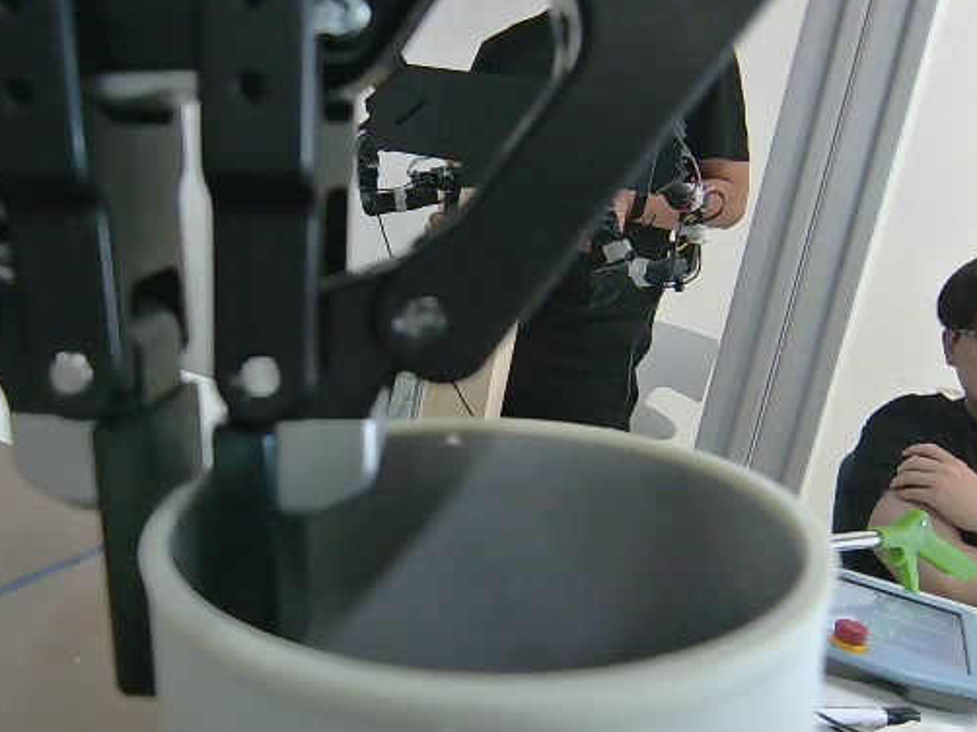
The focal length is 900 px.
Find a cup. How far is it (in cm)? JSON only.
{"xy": [563, 637], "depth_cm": 14.7}
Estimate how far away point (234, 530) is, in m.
0.115
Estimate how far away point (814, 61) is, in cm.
47.1
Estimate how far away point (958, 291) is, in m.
1.323
